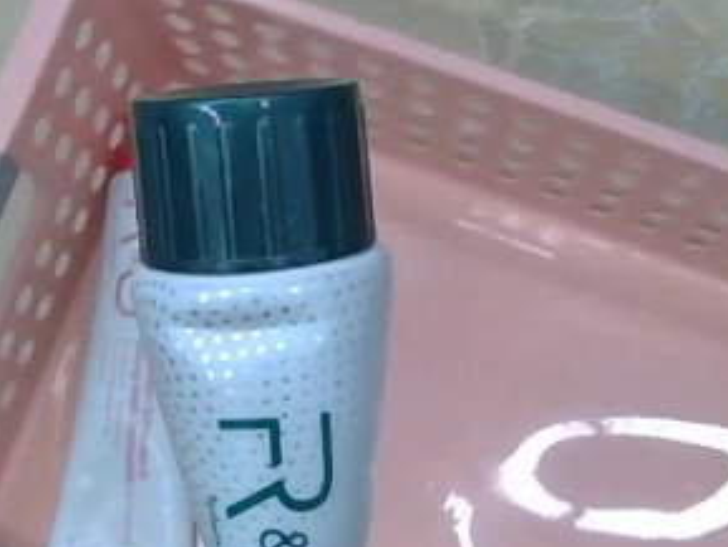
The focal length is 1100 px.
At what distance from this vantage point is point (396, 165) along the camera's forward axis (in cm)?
36.3

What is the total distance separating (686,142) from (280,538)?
194 millimetres

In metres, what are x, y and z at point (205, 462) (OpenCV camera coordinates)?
(-0.017, 0.021, 0.118)

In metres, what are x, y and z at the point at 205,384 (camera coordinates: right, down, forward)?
(-0.017, 0.012, 0.116)

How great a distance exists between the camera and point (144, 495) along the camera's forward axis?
331mm

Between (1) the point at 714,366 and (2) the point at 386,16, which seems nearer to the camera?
(1) the point at 714,366

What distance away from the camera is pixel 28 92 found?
0.29m

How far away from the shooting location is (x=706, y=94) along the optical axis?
1.205 feet

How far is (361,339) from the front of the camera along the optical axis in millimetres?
120

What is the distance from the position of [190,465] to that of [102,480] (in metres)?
0.22

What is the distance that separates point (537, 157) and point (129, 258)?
12.5 centimetres

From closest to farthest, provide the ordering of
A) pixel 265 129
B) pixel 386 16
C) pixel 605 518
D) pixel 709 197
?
pixel 265 129 < pixel 709 197 < pixel 605 518 < pixel 386 16

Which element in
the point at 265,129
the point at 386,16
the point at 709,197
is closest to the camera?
the point at 265,129

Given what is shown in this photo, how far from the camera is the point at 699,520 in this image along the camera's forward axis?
34.2cm

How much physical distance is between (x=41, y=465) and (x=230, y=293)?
258 millimetres

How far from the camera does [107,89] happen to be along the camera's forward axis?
327 mm

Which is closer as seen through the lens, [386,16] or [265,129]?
[265,129]

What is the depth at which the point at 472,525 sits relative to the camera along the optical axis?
34.3 centimetres

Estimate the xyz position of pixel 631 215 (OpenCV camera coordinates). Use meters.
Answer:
(0.079, -0.017, 0.331)

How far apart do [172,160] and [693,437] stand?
0.884 feet

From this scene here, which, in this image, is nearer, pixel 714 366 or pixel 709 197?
pixel 709 197

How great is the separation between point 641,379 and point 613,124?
0.335 ft

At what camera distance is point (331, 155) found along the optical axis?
0.386 feet
